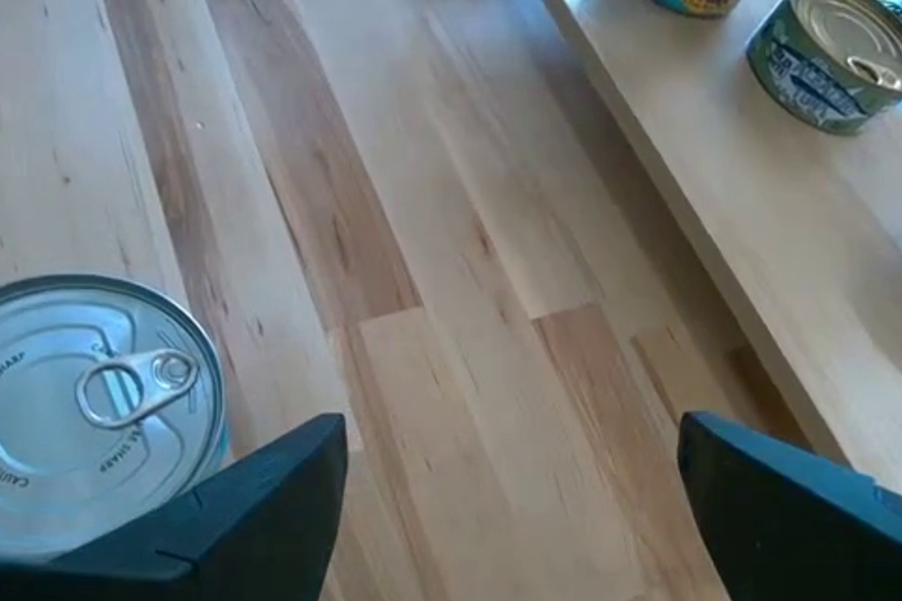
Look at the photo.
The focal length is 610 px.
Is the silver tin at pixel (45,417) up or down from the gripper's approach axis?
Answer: In gripper coordinates, the vertical direction toward the silver tin at pixel (45,417) is down.
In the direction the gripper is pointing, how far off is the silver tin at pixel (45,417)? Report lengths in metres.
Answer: The remaining forward travel before the fingers are even with the silver tin at pixel (45,417) is 0.053 m.
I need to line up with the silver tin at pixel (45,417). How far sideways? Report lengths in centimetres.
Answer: The side-to-side move that centers the gripper on the silver tin at pixel (45,417) is 12.8 cm left.
